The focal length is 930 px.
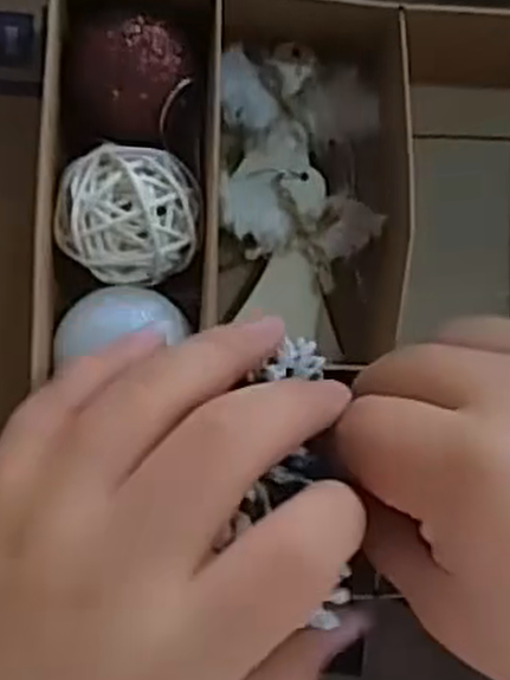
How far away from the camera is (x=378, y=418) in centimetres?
21.4

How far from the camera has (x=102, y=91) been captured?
0.849 feet

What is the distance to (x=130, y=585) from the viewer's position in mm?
191

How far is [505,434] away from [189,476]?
0.067m

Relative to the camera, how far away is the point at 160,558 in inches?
7.59

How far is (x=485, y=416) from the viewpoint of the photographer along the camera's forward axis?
195 mm

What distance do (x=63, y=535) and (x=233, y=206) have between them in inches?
4.53

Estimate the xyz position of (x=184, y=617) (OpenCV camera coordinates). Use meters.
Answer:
(-0.014, 0.057, 0.190)

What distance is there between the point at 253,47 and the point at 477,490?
15.8 centimetres

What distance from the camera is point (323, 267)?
283 millimetres

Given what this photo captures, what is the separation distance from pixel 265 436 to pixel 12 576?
6.0 centimetres

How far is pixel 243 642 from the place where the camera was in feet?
0.635

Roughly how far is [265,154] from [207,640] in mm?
150

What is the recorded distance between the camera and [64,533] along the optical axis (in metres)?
0.197

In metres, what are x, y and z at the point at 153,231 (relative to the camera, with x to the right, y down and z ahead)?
(-0.026, -0.029, 0.250)

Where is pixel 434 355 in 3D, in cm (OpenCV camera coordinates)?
(4.4, 0.4, 22.4)

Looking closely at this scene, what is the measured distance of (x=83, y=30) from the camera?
0.256 m

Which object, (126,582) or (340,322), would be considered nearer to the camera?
(126,582)

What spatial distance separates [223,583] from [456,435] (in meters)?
0.057
